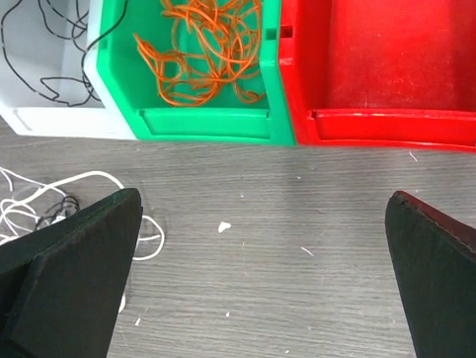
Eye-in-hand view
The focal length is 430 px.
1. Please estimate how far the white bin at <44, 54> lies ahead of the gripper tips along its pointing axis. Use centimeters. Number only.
19.4
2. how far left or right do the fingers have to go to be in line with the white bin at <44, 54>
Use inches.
left by 6.9
